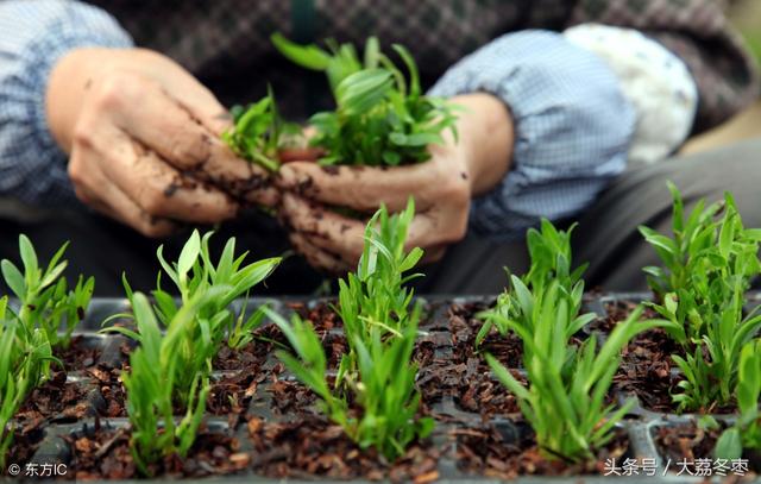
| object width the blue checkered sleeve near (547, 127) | 12.3 centimetres |
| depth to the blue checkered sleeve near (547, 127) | 81.8 centimetres |
